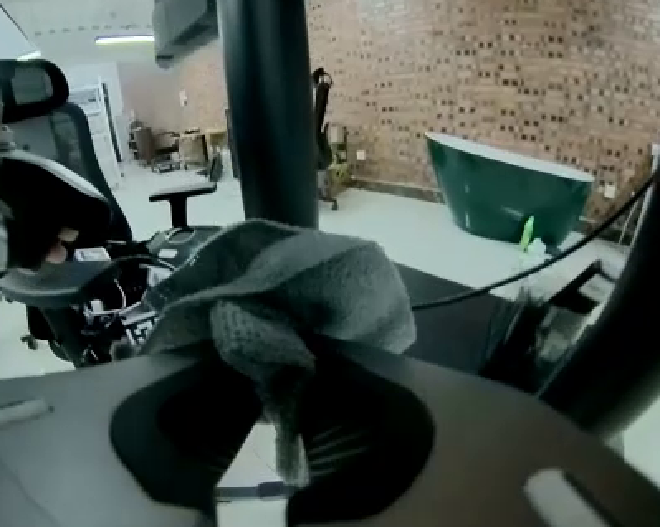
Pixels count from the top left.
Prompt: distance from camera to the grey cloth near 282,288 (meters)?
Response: Roughly 0.09 m.

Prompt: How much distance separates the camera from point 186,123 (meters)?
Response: Roughly 4.01 m.

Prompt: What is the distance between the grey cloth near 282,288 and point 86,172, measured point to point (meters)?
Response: Roughly 0.85 m.

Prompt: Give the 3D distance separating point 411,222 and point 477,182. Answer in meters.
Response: Roughly 0.64 m.

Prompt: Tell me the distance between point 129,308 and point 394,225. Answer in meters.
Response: Roughly 1.99 m.

